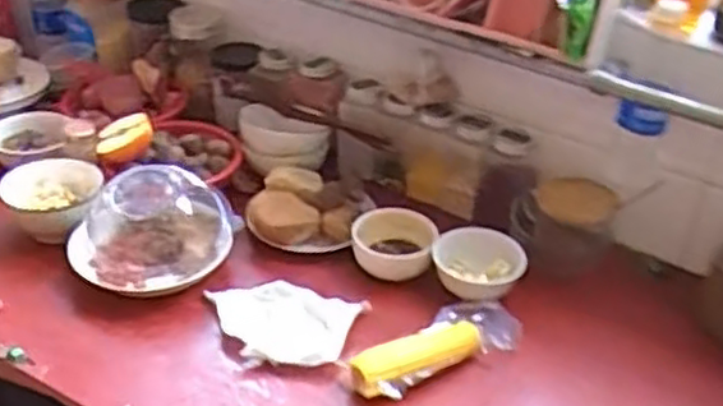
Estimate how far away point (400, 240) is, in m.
1.06
